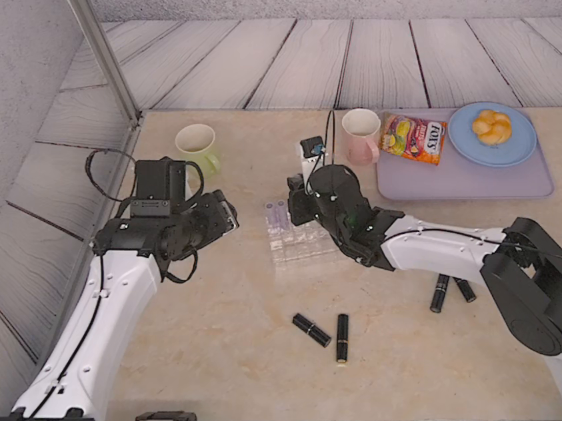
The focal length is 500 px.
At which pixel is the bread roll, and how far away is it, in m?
(491, 128), 1.143 m
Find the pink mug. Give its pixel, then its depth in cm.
(359, 126), 107.9 cm
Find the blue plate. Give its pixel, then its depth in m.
(519, 146), 1.151 m
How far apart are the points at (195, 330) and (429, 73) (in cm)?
74.6
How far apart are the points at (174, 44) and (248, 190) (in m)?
0.369
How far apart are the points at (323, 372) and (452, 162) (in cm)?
52.2
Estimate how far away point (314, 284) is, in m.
0.947
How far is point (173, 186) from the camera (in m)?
0.648
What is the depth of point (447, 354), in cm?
86.0
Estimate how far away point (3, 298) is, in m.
0.803
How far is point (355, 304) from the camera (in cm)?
92.1
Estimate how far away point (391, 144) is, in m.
1.129
